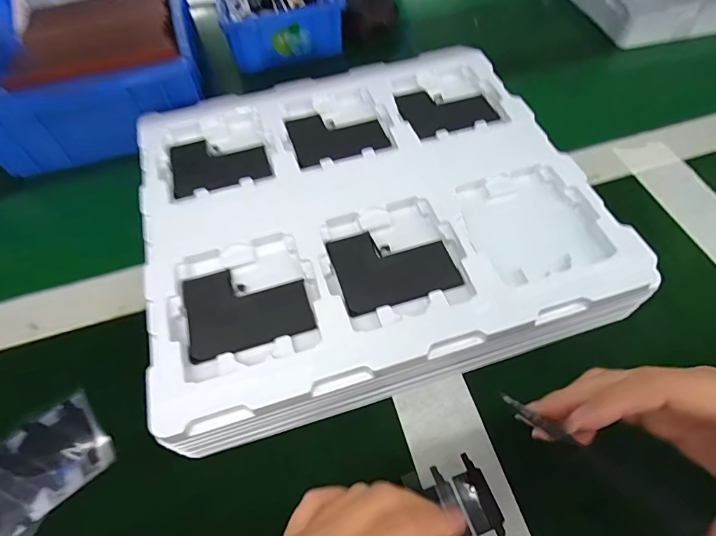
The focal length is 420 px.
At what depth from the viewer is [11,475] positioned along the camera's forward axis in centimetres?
25.9

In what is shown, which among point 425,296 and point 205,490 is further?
point 205,490

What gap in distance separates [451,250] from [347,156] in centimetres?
11.9

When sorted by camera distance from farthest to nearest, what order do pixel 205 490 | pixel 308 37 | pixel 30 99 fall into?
pixel 308 37 > pixel 30 99 > pixel 205 490

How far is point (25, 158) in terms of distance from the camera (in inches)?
14.94

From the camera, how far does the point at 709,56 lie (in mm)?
473

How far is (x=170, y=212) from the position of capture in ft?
1.014

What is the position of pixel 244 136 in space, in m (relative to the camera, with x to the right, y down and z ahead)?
(-0.097, -0.113, 0.358)

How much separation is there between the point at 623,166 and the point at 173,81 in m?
0.414

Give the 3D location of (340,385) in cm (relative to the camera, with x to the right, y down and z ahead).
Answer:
(-1.0, 6.7, 23.8)

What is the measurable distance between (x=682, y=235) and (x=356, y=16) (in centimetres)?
39.9

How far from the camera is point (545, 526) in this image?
0.240 m

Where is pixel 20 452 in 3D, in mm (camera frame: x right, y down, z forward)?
(-216, 118, 267)

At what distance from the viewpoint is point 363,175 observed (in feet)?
1.058

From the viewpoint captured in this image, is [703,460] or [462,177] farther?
[462,177]

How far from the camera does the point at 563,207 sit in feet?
0.994

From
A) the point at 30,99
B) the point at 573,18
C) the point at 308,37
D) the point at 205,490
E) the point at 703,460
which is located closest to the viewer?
the point at 703,460

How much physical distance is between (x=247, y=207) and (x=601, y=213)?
25.4cm

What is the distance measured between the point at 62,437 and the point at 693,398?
355 mm

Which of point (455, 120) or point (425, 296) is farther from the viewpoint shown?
point (455, 120)

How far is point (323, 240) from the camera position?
0.294 meters

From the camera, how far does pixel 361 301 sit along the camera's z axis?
268 millimetres

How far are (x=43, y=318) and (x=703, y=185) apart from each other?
22.18 inches
